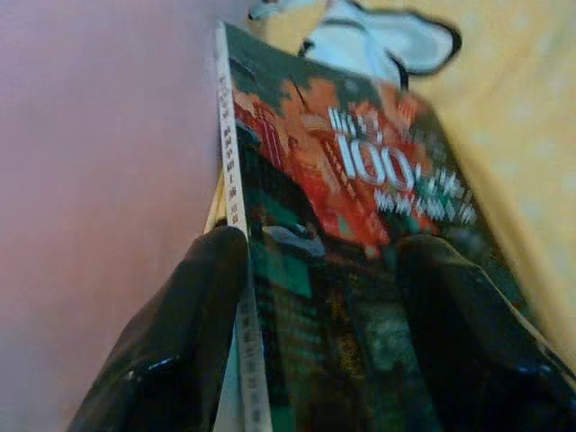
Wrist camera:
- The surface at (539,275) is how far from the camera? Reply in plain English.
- The z-distance from the camera to the surface at (539,275) is 17.0 centimetres.
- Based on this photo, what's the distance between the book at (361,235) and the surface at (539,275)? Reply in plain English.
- A string stretched from the book at (361,235) to the surface at (539,275) would measure 9.9 centimetres.
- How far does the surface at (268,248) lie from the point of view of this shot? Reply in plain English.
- The z-distance from the camera to the surface at (268,248) is 11.0 centimetres.
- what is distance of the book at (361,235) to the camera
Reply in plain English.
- The book at (361,235) appears at a camera distance of 13.5 centimetres.
